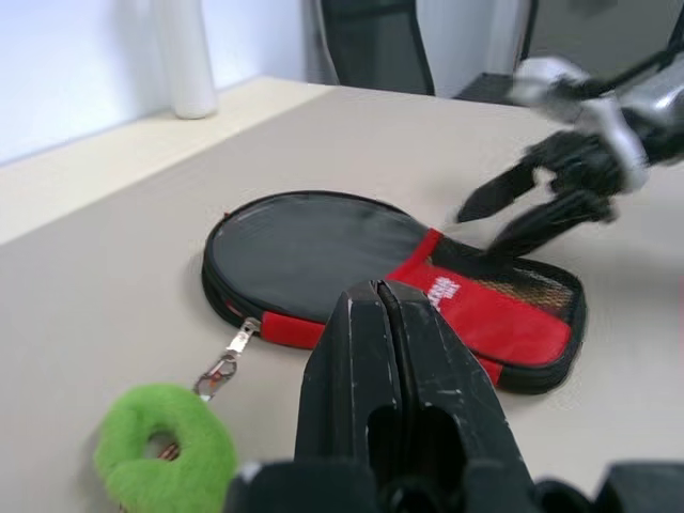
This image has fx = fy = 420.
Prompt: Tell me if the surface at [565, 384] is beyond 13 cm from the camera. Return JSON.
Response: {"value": true}

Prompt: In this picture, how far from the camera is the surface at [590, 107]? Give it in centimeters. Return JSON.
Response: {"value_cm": 27.0}

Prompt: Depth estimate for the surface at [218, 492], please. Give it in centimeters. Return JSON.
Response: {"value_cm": 18.8}

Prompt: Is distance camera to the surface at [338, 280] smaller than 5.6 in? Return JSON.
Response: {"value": false}

